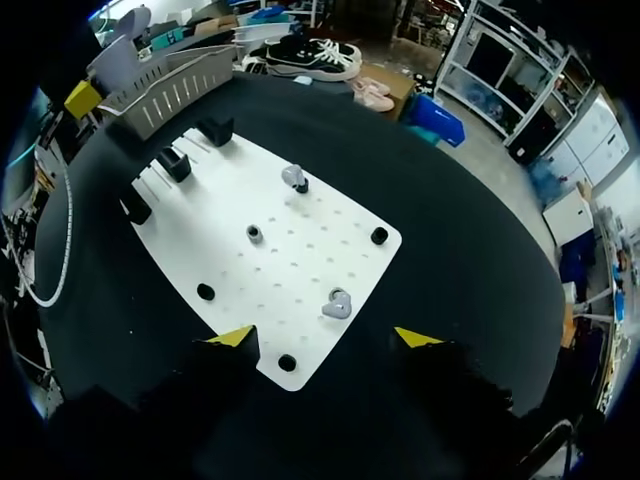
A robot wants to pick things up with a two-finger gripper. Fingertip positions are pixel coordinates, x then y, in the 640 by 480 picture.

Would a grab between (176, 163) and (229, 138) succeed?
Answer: No

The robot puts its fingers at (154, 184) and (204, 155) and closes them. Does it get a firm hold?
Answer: Yes

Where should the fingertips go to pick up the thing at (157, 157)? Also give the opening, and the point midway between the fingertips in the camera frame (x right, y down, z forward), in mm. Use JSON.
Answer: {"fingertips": [[163, 184], [191, 157]], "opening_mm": 44, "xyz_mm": [-159, -88, 176]}

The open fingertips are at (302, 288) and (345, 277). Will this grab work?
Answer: No

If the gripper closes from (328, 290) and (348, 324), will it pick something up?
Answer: Yes

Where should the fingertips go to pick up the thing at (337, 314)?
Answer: [[318, 288], [348, 332]]

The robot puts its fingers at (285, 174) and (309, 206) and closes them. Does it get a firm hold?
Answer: Yes

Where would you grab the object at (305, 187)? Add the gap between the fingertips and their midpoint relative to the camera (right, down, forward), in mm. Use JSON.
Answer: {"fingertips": [[267, 187], [324, 191]], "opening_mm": 51, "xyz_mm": [-25, -54, 176]}

